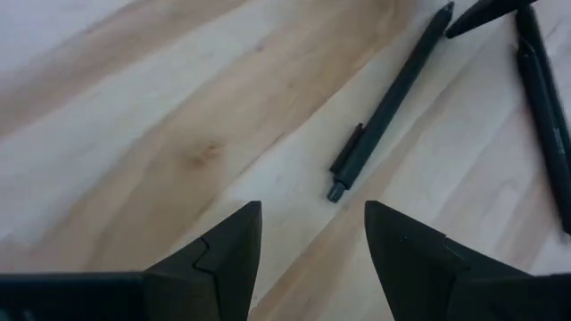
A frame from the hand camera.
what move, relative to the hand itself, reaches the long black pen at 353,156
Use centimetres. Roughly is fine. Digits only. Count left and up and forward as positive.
[-2, 1, 4]

